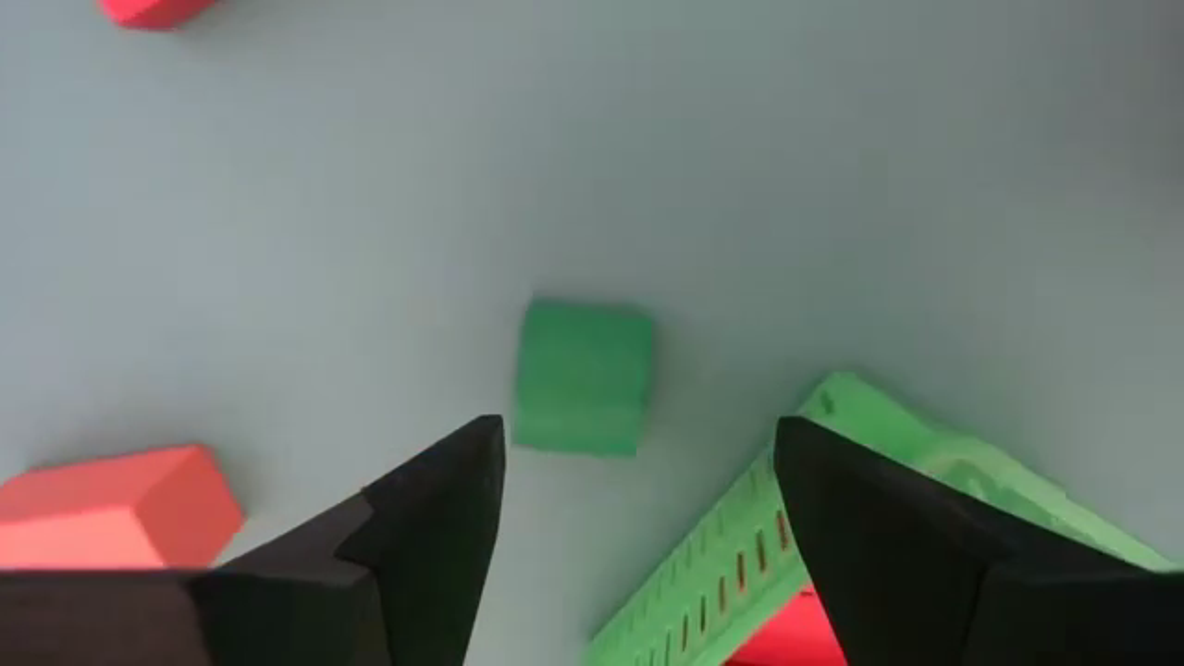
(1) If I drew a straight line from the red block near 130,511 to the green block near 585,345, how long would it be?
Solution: 0.118 metres
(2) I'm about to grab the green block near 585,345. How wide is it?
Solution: 0.030 metres
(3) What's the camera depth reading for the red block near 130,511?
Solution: 0.144 metres
